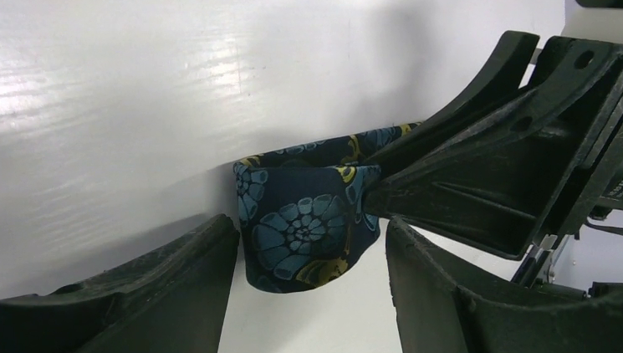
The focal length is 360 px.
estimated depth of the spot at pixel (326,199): 14.8 cm
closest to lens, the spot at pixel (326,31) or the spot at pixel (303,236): the spot at pixel (303,236)
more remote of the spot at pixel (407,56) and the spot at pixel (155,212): the spot at pixel (407,56)
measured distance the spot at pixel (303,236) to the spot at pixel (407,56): 17.7 cm
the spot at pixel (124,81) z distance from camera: 13.4 cm
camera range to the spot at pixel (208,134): 15.7 cm
